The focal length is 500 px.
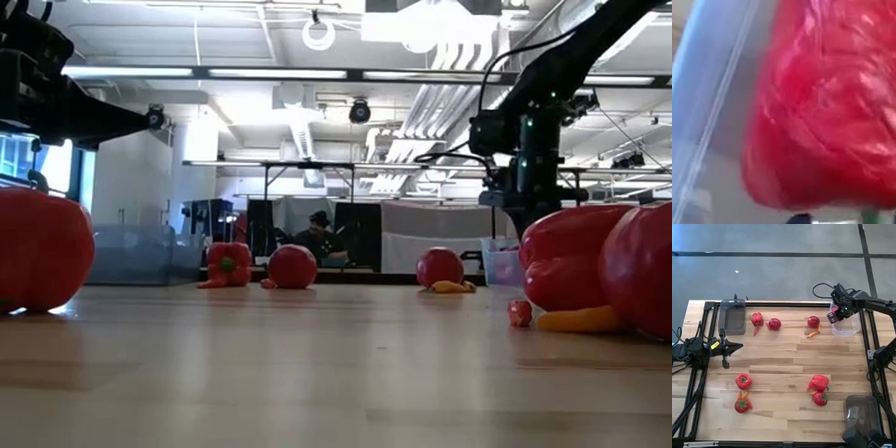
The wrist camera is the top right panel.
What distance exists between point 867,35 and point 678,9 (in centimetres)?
8.1

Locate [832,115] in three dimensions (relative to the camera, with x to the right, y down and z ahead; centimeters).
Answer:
(0.9, 0.1, 9.4)

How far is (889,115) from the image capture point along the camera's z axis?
93 mm

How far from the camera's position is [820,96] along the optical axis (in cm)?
9.5

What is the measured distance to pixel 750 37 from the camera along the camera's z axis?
16.1 cm

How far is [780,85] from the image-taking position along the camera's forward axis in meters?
0.098

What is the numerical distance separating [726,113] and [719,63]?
0.016 m

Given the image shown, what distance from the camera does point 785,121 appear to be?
0.316 ft

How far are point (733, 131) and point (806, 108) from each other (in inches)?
2.75

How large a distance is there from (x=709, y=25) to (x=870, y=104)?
8.1 centimetres

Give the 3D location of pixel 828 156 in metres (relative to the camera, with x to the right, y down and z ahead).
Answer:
(0.009, 0.008, 0.093)

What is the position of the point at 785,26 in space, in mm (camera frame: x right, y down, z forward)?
(1, -17, 103)

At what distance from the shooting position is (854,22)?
97 mm

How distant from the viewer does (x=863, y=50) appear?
9.6 cm

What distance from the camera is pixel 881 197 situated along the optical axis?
0.094 meters

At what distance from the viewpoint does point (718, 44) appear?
0.525 feet
